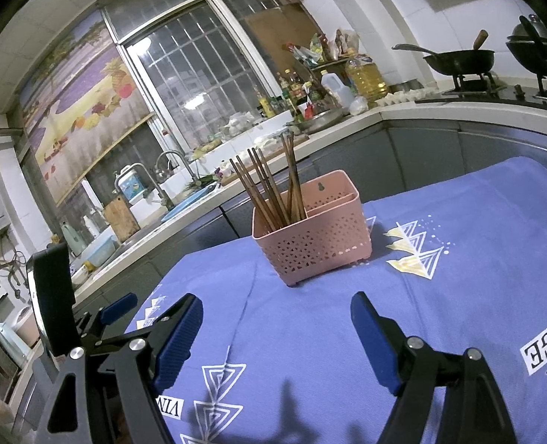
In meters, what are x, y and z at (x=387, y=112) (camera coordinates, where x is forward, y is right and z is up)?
(0.751, 0.443, 0.443)

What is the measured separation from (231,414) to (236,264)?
0.343m

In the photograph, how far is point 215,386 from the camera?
25.3cm

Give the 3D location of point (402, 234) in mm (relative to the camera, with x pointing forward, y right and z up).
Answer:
(334, 212, -18)

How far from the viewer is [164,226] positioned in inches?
32.42

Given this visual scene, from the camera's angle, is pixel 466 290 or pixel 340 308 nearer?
pixel 466 290

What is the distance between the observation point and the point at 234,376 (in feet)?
0.840

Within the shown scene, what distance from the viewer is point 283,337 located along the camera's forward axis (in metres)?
0.284

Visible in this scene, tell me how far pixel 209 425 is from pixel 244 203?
0.714 m

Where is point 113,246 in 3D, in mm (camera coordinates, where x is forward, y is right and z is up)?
(1197, -1021, -134)

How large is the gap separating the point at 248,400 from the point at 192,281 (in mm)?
375

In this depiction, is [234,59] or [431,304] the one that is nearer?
[431,304]

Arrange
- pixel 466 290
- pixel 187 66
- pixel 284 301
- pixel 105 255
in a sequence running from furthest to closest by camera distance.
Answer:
1. pixel 187 66
2. pixel 105 255
3. pixel 284 301
4. pixel 466 290

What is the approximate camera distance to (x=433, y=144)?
0.611 meters

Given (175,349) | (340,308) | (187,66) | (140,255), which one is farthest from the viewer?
(187,66)

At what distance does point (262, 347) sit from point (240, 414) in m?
0.103

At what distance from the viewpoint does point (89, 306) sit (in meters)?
0.844

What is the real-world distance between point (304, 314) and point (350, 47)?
124.0cm

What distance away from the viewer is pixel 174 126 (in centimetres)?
128.9

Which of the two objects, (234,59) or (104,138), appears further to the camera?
(234,59)

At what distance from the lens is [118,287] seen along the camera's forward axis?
2.768 feet

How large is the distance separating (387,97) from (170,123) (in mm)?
1251

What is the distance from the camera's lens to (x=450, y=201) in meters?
0.333
